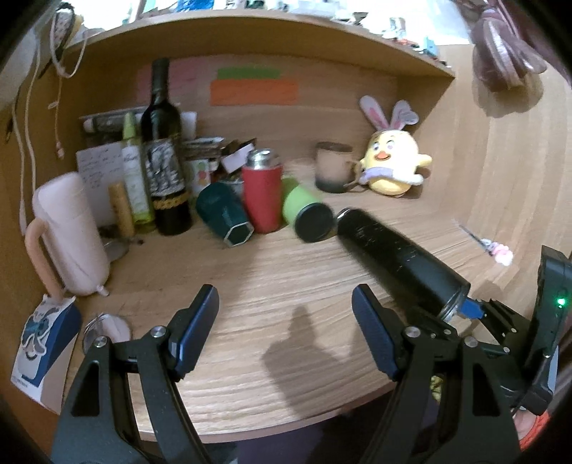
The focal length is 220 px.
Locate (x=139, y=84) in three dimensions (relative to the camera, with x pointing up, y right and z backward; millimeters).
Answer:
(335, -334, -330)

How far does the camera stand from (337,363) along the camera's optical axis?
16.5 centimetres

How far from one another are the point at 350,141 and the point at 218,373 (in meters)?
0.603

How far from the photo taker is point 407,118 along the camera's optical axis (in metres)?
0.475

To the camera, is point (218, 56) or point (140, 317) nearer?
point (140, 317)

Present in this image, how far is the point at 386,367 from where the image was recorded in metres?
0.064

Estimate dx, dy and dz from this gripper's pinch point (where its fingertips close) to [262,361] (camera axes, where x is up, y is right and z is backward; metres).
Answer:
(-0.078, -0.020, -0.037)

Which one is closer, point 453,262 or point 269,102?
point 453,262

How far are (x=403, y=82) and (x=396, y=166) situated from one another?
0.294 metres

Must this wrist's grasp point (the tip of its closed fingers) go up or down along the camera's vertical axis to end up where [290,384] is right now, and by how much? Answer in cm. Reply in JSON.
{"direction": "down", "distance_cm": 9.0}

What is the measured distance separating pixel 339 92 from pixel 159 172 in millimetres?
474

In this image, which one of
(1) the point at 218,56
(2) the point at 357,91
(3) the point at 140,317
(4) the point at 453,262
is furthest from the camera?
(2) the point at 357,91

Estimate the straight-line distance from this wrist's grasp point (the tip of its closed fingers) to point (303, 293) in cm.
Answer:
12.0

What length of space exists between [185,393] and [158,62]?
0.409m

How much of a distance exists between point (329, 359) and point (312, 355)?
0.051 feet

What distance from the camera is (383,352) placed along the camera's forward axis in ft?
0.229

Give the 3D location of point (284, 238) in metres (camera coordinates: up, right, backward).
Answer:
(-0.011, -0.002, -0.346)

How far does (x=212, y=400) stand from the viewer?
5.08 inches

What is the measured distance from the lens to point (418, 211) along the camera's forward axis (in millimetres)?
462

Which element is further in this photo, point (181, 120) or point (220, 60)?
point (220, 60)

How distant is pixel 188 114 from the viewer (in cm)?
31.6

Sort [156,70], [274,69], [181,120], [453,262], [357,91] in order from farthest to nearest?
[357,91] > [274,69] > [181,120] > [453,262] > [156,70]

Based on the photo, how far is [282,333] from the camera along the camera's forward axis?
7.69 inches

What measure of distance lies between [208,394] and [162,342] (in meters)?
0.112

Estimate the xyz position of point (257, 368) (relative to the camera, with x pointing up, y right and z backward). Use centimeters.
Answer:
(-11.7, -2.4, -16.0)

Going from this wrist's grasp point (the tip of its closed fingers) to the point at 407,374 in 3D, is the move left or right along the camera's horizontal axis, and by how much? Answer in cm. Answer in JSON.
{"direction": "right", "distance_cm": 3.9}

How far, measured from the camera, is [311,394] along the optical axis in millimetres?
139
